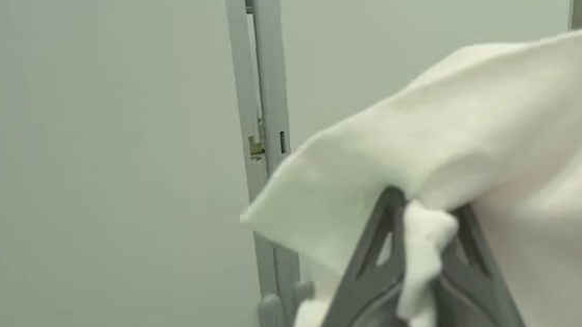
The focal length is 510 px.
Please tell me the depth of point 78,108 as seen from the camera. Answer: That's 65.8 cm.
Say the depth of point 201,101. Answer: I'd estimate 74.2 cm.
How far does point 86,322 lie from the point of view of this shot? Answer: Its depth is about 70.2 cm.
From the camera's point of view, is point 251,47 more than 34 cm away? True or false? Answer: True
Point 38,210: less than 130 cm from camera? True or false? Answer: True
